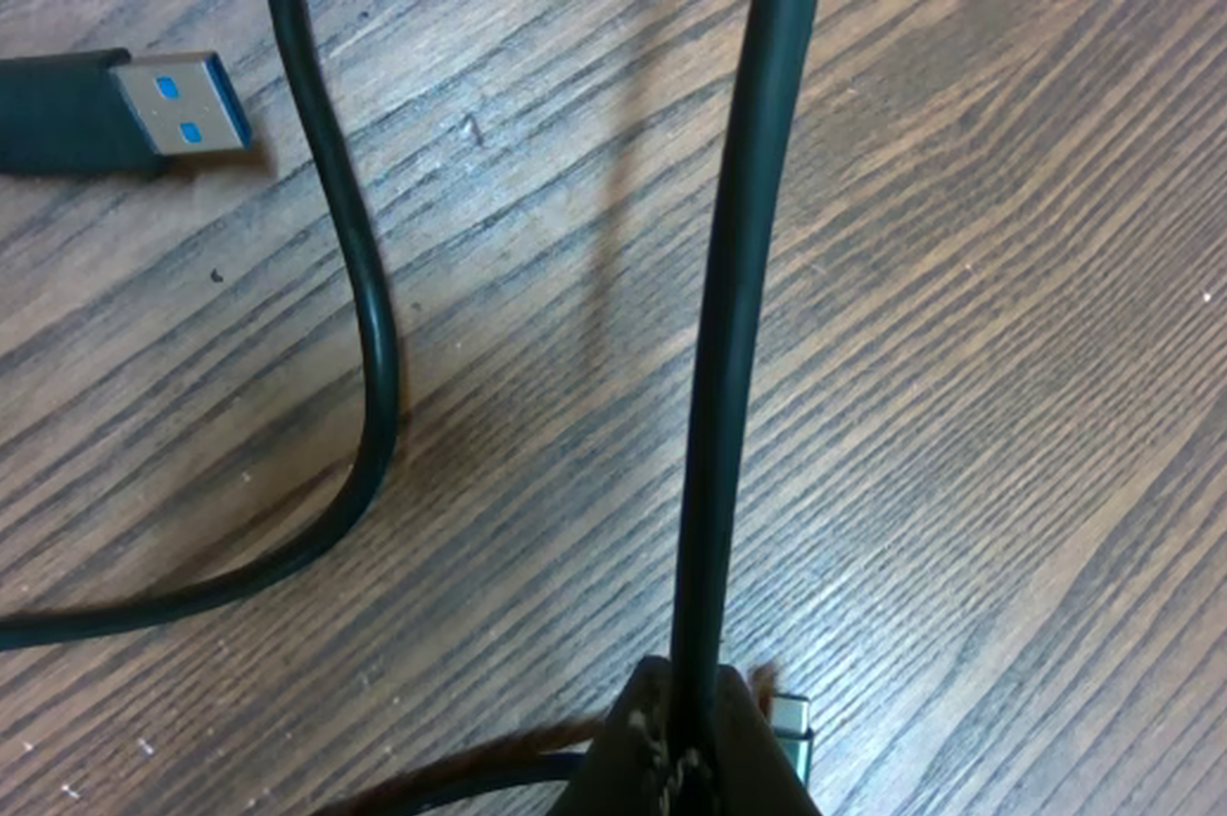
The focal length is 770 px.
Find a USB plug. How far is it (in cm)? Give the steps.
Position in the image: (77, 115)
Endpoints: (91, 54), (95, 172)
Span in the image = √((95 - 91)² + (172 - 54)²) = 118 px
Actual span ≈ 1.6 cm
Depth = focal length × actual span / span in the image = 770 × 1.6 / 118 = 10.4 cm
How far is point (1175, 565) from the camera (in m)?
0.183
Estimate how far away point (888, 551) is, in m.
0.162
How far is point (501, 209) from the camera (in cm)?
13.3
